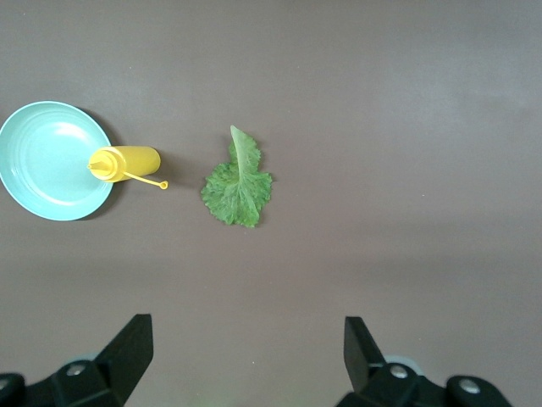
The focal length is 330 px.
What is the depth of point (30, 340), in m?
0.632
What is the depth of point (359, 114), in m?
0.551
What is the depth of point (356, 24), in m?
0.526
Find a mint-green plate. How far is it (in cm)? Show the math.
Pixel: (49, 139)
Opposite edges: (56, 102), (56, 220)
Apparent size = 220 - 102 = 118 px
Real size ≈ 19.8 cm
Depth = focal length · real size / apparent size = 330 · 19.8 / 118 = 55.4 cm
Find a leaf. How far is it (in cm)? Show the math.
Pixel: (235, 192)
Opposite edges: (221, 221), (257, 148)
Apparent size = √((257 - 221)² + (221 - 148)²) = 81 px
Real size ≈ 14.1 cm
Depth = focal length · real size / apparent size = 330 · 14.1 / 81 = 57.4 cm
